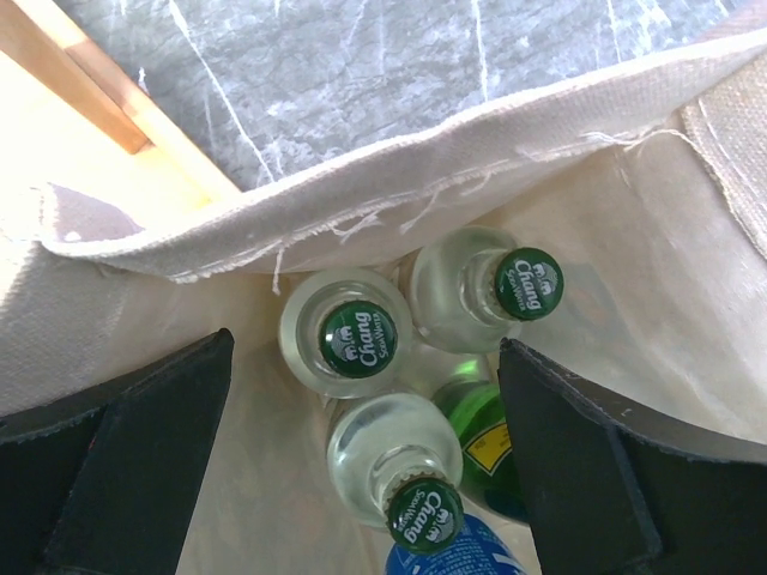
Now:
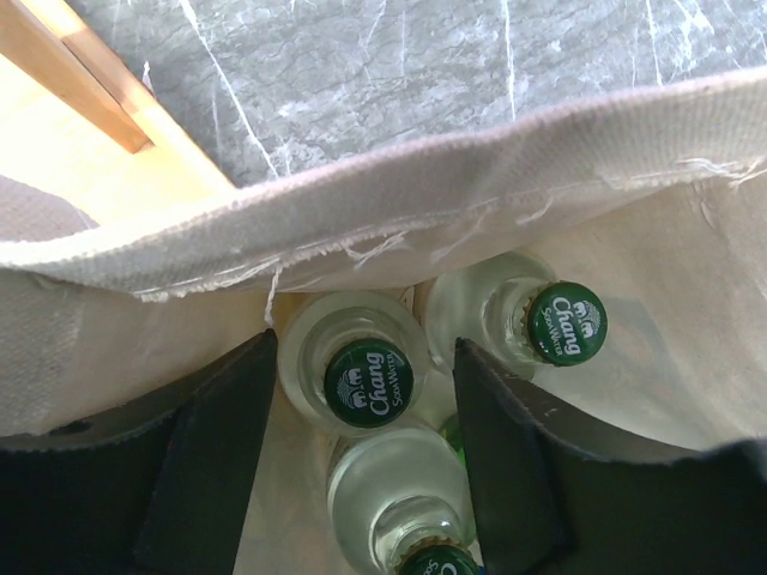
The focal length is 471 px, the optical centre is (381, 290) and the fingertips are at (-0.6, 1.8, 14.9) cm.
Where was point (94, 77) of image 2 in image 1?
[96, 83]
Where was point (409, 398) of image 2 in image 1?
[393, 351]
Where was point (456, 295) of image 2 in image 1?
[434, 268]
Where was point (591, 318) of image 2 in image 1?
[549, 277]
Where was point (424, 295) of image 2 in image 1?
[408, 272]
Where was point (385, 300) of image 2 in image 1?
[372, 274]
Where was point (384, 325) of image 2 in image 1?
[371, 295]
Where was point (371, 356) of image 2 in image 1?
[359, 315]
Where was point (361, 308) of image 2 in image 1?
[350, 282]
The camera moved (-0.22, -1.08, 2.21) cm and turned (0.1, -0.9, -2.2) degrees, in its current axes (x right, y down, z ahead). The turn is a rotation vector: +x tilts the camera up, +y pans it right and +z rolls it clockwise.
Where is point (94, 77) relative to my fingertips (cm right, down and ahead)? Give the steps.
In image 1: (96, 83)
Lens distortion: small
Without the rotation = (96, 83) rotated by (-0.1, 0.9, 2.2) degrees = (114, 75)
Parallax in x = 114 - 94 = 20 px
Pixels from centre = 114 - 381 = -267 px
Depth = (focal length · move right - pixels from centre · move ahead) / parallax = (471 · (-0.22) - (-267) · 2.21) / 20 = (-103.62 - (-590.07)) / 20 = 486.45 / 20 = 24.3 cm
Right of the camera ≈ -15.1 cm
Down from the camera ≈ -11.2 cm
Offset = (right, down, depth) - fingertips = (-15.1, -11.2, 24.3) - (-0.6, 1.8, 14.9) = (-14.5, -13.0, 9.4) cm
If I closed now, would that point be between the fingertips? no
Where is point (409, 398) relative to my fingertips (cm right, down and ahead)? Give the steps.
In image 1: (393, 351)
Lens distortion: small
Without the rotation = (393, 351) rotated by (-0.1, 0.9, 2.2) degrees = (398, 352)
Parallax in y = 352 - 398 = -46 px
Pixels from centre = 352 - 290 = 62 px
Depth = (focal length · move down - pixels from centre · move ahead) / parallax = (471 · (-1.08) - 62 · 2.21) / (-46) = (-508.68 - 137.02) / (-46) = -645.7 / (-46) = 14.0 cm
Right of the camera = (x - centre x) · depth / focal length = (409 - 381) · 14.0 / 471 = 0.8 cm
Down from the camera = (y - centre y) · depth / focal length = (398 - 290) · 14.0 / 471 = 3.2 cm
Offset = (right, down, depth) - fingertips = (0.8, 3.2, 14.0) - (-0.6, 1.8, 14.9) = (1.4, 1.4, -0.9) cm
If I closed now, would that point be between the fingertips? yes
